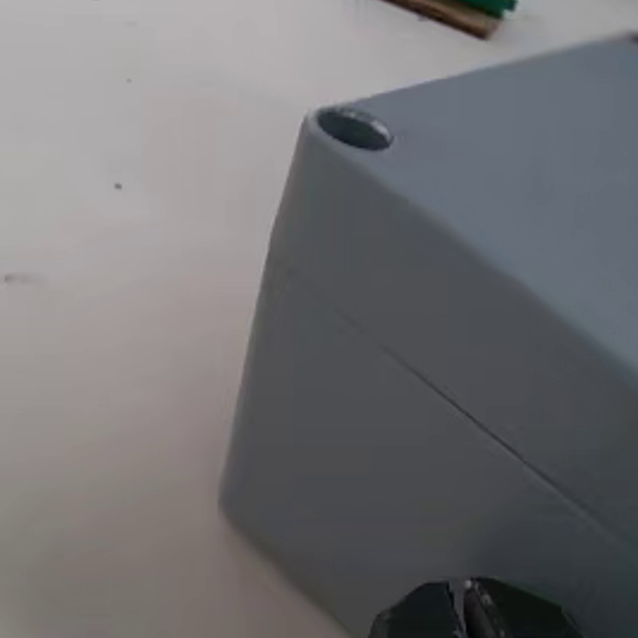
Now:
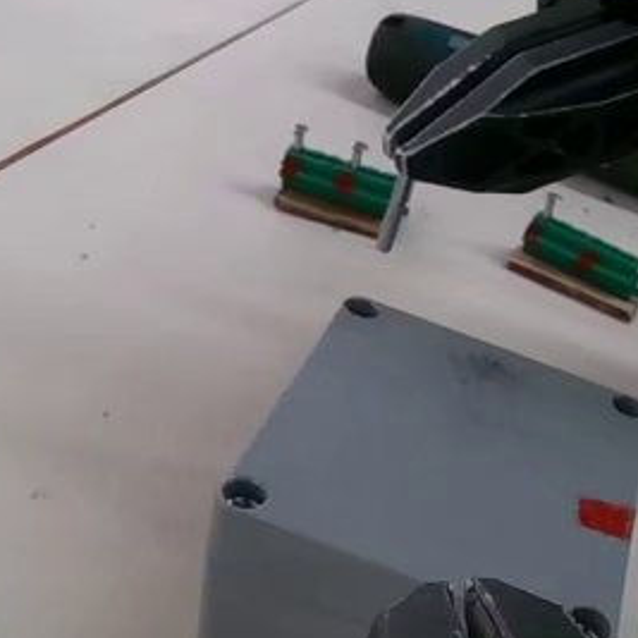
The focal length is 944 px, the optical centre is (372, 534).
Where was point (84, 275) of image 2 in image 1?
[91, 14]
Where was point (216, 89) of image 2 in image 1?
out of view
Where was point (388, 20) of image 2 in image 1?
out of view
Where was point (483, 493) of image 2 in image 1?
out of view
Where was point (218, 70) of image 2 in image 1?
out of view
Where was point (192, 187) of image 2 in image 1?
out of view
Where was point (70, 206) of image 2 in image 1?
out of view
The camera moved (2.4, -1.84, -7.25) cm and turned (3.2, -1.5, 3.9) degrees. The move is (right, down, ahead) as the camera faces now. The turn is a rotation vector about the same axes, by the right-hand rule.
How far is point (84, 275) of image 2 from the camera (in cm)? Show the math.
Match in image 1: (91, 14)
Lens distortion: too large to triangulate
Estimated depth ≈ 27.8 cm
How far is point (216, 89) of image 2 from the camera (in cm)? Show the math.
Match in image 1: out of view, so can't triangulate
Estimated depth ≈ 38.4 cm
